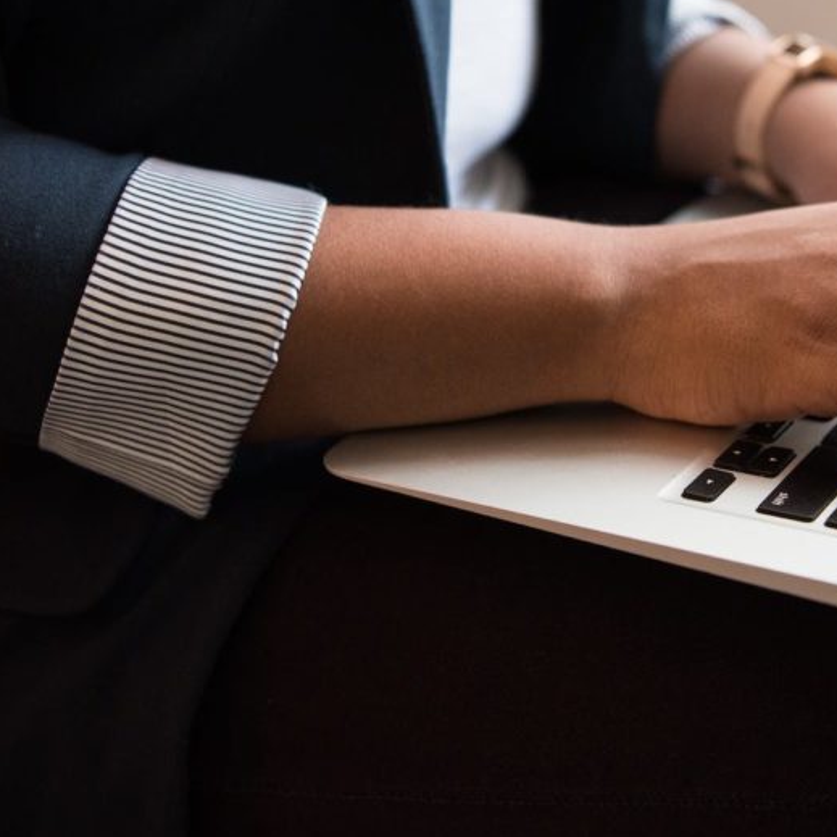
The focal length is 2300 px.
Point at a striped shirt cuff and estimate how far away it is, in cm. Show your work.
Position in the image: (179, 328)
Edge pixels: (120, 479), (237, 176)
Size in pixels = sqrt((237 - 120)^2 + (479 - 176)^2) = 325 px
Physical size: about 9.9 cm
Distance from the camera = focal length * physical size / size in pixels = 2300 * 9.9 / 325 = 70.1 cm
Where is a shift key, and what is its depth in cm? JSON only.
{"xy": [813, 483], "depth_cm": 67.1}
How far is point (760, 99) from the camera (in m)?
0.978
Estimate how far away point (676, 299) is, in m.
0.711
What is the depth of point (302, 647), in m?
0.724
